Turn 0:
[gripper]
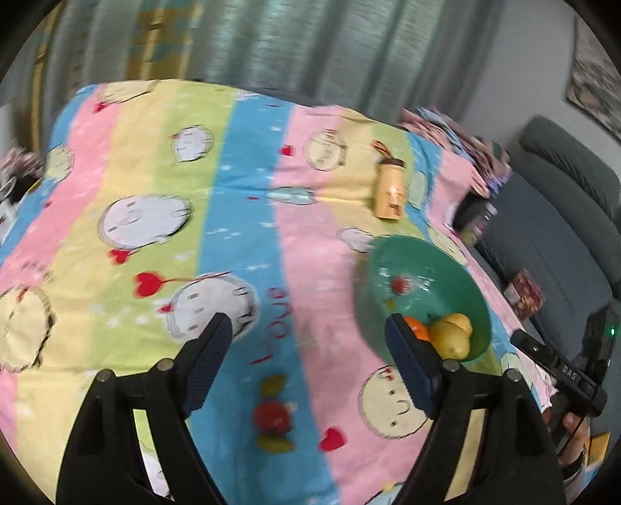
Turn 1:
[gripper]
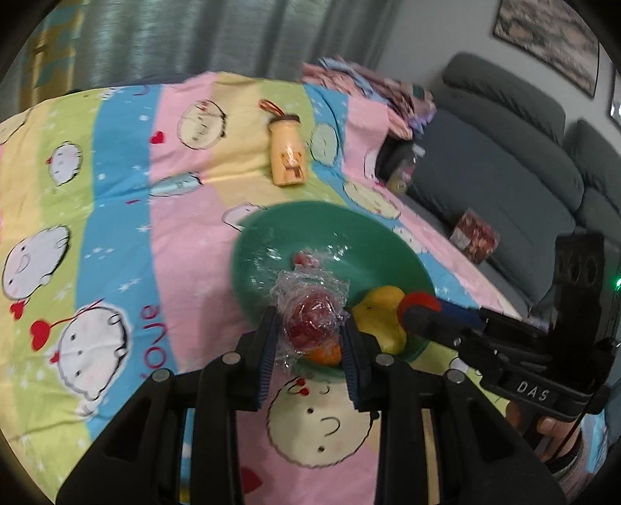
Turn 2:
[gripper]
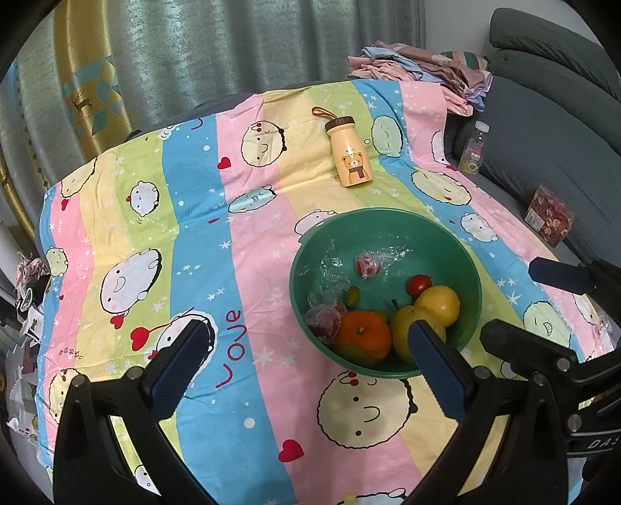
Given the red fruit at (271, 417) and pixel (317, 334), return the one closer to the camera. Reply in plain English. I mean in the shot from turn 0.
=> Pretty sure it's the red fruit at (271, 417).
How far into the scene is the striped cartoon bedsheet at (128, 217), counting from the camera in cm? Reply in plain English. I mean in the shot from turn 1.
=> It's about 28.6 cm away.
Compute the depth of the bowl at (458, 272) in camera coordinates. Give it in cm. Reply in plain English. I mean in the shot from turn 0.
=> It's 32.9 cm away.
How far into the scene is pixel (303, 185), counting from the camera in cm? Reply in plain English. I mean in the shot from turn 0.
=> It's 49.6 cm away.
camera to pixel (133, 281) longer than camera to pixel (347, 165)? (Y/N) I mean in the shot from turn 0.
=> N.
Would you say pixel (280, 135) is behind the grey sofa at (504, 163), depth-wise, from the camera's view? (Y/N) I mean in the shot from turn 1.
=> N.
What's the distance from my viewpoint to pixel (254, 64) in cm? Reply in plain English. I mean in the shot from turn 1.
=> It's about 68.1 cm away.
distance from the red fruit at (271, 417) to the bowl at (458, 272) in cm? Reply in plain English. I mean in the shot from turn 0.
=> I get 33.3 cm.
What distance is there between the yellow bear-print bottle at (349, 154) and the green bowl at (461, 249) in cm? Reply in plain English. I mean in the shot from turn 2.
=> Just about 28.3 cm.
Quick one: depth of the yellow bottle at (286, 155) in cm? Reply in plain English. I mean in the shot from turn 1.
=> Looks like 41.4 cm.
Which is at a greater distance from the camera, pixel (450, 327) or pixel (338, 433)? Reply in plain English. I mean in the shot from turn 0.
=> Farther: pixel (450, 327)
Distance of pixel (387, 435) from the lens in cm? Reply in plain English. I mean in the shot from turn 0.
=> Around 18.7 cm.
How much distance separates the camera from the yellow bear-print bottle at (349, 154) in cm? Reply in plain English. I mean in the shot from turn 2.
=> Its depth is about 42.9 cm.
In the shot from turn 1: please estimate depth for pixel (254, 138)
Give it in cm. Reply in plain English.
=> Close to 42.4 cm.
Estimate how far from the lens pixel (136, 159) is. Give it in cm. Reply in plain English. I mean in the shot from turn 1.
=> Around 30.8 cm.
